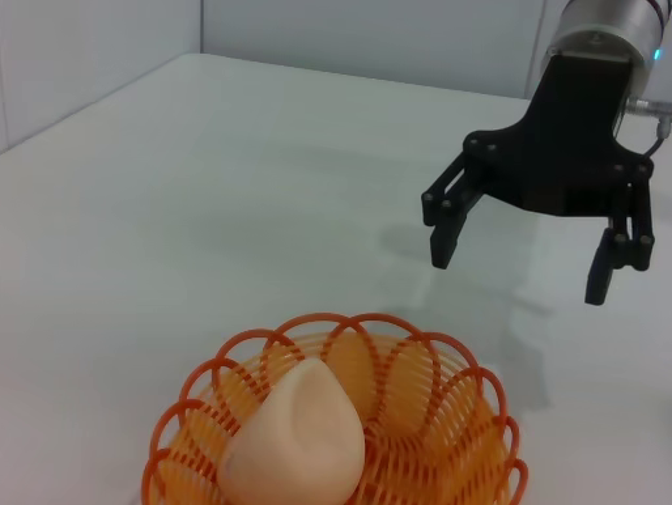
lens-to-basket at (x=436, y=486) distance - 33.7 centimetres
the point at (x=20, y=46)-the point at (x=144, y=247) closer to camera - The point at (x=144, y=247)
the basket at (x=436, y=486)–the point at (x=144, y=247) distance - 27.0 centimetres
